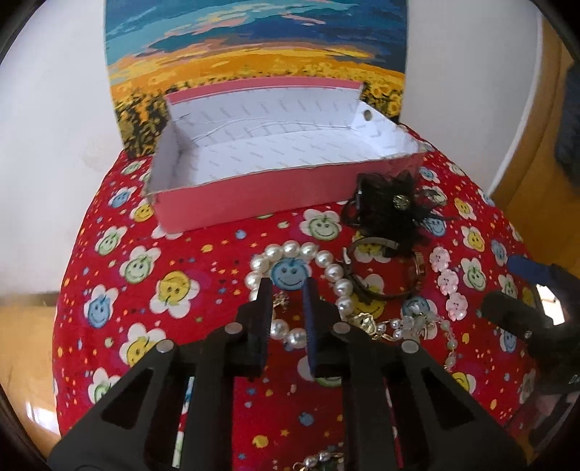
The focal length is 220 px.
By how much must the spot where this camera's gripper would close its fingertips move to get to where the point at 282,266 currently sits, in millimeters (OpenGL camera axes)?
(-3, 9, -34)

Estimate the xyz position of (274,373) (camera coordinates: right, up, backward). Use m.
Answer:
(-0.007, -0.085, -0.113)

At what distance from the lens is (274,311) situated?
0.462 ft

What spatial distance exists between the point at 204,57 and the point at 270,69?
9.7 cm

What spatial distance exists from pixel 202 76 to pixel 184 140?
0.096 m

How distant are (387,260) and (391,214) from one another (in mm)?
38

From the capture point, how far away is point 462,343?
114 mm

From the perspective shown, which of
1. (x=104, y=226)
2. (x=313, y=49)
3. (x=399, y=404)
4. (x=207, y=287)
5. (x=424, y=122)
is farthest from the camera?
(x=424, y=122)

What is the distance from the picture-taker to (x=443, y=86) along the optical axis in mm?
350

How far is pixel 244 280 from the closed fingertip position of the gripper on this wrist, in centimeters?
3.8

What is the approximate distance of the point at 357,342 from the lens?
0.069 m

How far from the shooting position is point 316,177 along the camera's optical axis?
0.176 metres

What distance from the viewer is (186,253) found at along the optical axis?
16.7 cm

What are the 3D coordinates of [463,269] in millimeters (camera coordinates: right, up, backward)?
(167, -36, -159)

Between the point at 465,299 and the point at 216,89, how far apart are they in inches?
13.46

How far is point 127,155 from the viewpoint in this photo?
0.901ft

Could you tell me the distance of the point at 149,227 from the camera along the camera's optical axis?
0.607 ft

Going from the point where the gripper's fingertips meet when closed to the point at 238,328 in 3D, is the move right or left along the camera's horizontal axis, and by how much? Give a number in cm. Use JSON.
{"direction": "left", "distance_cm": 1.8}

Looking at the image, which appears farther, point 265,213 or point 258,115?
point 258,115

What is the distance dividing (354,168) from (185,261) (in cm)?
15.9

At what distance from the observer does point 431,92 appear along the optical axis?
1.187ft

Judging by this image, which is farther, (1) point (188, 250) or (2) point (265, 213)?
(2) point (265, 213)

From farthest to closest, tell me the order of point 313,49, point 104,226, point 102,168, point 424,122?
point 424,122, point 102,168, point 313,49, point 104,226

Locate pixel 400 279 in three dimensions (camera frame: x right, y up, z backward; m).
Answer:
(0.091, -0.038, -0.157)

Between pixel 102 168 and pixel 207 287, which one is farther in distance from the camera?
pixel 102 168

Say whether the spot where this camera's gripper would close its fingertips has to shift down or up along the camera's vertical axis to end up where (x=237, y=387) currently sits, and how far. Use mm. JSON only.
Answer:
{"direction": "down", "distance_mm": 58}

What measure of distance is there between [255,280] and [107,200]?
8.94 inches
